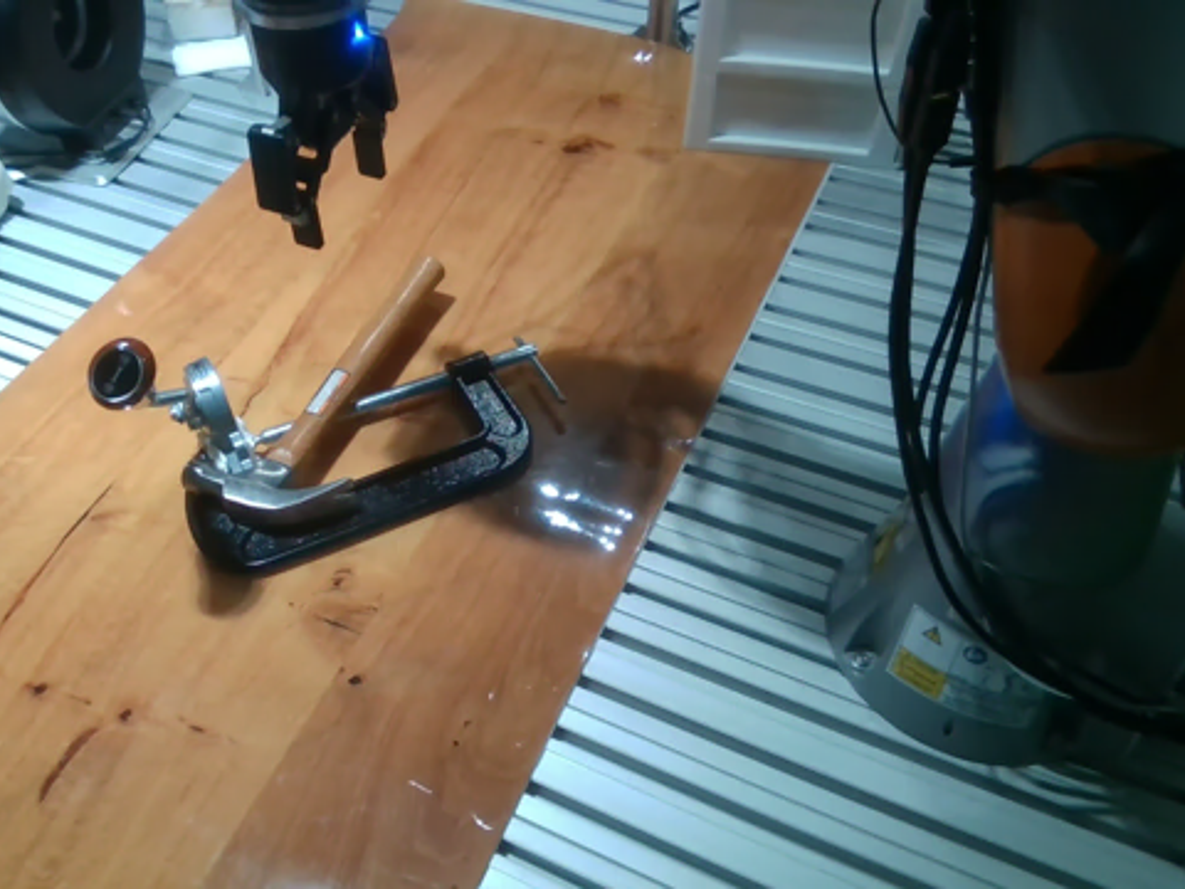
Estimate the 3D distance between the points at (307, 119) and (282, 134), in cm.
2.7
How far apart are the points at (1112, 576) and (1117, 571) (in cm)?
0.4
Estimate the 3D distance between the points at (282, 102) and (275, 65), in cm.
2.6
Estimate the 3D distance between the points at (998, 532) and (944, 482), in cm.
4.5
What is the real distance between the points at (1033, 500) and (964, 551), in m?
0.050
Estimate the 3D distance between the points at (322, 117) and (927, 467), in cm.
45.2
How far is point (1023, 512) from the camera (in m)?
0.662
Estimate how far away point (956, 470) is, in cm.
69.0
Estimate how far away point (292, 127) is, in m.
0.740
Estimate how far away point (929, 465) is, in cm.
71.1
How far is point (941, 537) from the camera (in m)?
0.694
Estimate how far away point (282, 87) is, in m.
0.729
